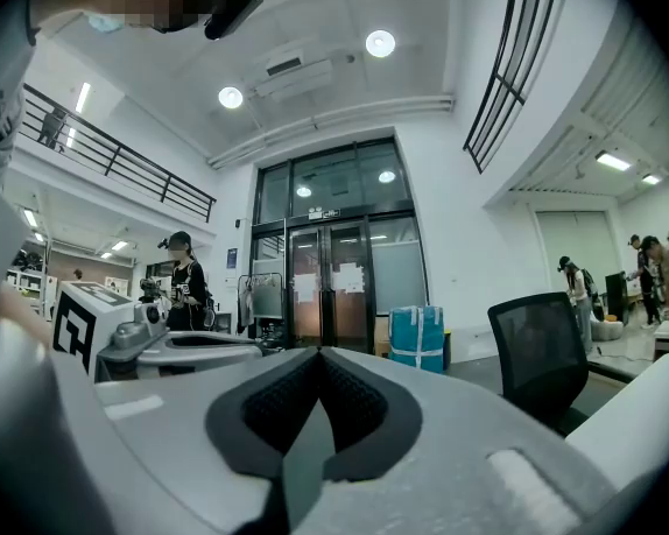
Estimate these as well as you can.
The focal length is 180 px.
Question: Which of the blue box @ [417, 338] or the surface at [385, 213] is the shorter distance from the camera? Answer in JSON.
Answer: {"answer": "blue box @ [417, 338]"}

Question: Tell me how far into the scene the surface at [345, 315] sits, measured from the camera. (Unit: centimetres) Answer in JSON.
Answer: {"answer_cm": 300.6}

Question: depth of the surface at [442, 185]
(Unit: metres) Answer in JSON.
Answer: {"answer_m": 2.611}

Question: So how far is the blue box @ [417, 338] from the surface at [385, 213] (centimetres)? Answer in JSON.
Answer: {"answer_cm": 219.6}

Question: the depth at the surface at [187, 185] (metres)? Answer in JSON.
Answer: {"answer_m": 3.026}

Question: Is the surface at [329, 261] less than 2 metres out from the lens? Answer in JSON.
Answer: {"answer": false}

